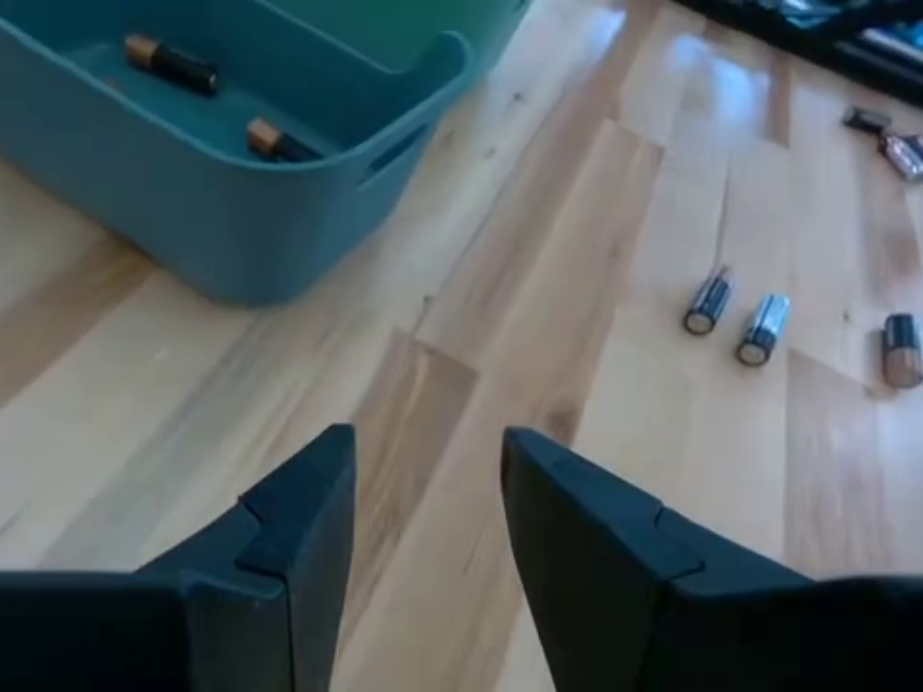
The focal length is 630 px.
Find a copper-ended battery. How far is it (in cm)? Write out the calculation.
Pixel: (191, 74)
Edge pixels: (125, 45), (217, 84)
Size in the image = √((217 - 125)² + (84 - 45)²) = 100 px
Physical size ≈ 5.2 cm
Distance from the camera = focal length × physical size / size in the image = 630 × 5.2 / 100 = 32.8 cm
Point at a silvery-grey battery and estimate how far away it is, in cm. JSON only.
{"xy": [897, 150], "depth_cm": 47.8}
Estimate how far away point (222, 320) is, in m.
0.238
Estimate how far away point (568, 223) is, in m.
0.330
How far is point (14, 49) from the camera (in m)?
0.202
